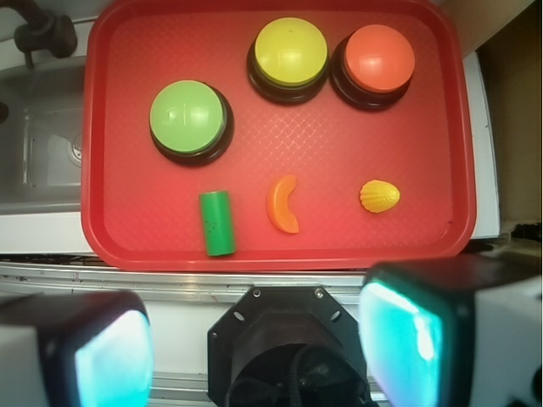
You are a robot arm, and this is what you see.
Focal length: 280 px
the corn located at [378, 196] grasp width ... 1.5 in
